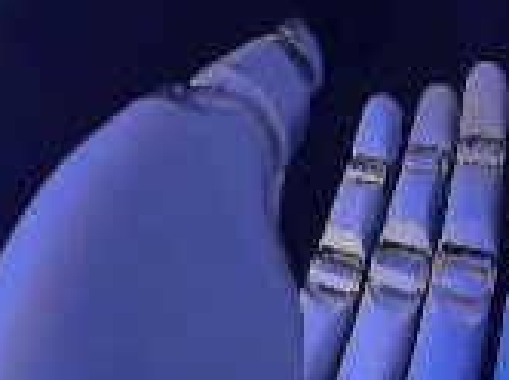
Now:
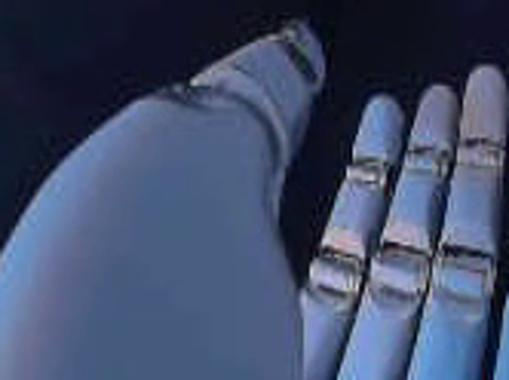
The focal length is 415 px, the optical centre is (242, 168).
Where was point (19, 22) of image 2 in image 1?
[24, 10]
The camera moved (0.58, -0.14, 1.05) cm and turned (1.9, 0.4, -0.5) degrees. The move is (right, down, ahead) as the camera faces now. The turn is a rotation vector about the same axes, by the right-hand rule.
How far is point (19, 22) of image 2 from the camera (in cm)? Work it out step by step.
Same point in image 1: (24, 10)
Lens distortion: too large to triangulate
Depth ≈ 92.6 cm
